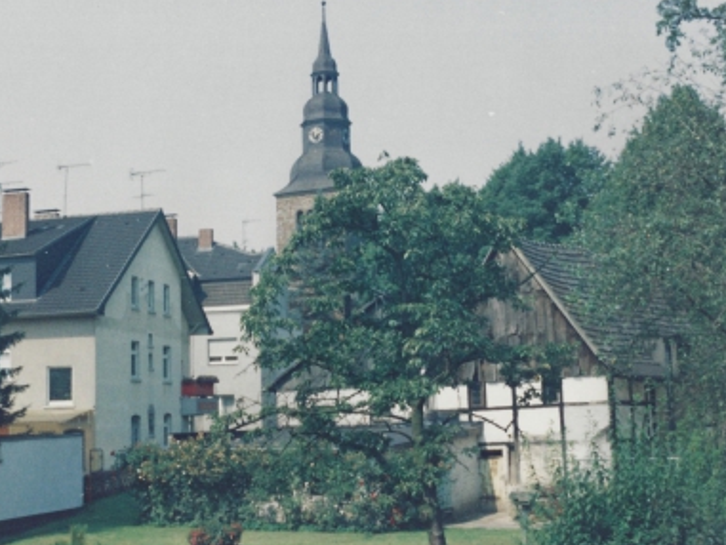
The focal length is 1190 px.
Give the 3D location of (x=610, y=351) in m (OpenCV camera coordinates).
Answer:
(5.32, 1.70, 25.72)

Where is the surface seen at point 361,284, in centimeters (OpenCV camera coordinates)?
(-3, 17, 1641)

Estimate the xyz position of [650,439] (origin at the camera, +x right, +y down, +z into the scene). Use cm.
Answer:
(399, 231, 1658)

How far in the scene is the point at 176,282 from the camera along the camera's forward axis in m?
51.9

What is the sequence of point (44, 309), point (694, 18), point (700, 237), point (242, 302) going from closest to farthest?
1. point (700, 237)
2. point (694, 18)
3. point (44, 309)
4. point (242, 302)

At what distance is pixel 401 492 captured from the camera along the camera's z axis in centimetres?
1592

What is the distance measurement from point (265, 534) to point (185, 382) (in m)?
22.1

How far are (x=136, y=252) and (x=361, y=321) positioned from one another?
32.2m

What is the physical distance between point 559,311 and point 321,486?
19502 mm

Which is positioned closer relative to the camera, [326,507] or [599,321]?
[599,321]

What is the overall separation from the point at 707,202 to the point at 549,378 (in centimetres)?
629

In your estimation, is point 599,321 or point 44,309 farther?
point 44,309

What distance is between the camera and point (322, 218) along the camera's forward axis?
16129 mm

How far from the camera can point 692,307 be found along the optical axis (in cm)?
2109

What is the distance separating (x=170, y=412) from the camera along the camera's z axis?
51123mm

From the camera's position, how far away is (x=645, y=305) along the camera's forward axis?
22.2 m

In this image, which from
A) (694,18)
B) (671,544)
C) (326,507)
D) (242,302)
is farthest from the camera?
(242,302)

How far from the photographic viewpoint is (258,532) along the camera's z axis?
32.1 meters

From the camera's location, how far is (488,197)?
54.8 feet

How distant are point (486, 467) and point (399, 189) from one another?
2134 cm

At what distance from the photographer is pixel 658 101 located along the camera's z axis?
78.1ft

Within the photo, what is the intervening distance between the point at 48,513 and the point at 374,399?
2194 cm

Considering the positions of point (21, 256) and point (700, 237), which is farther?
point (21, 256)
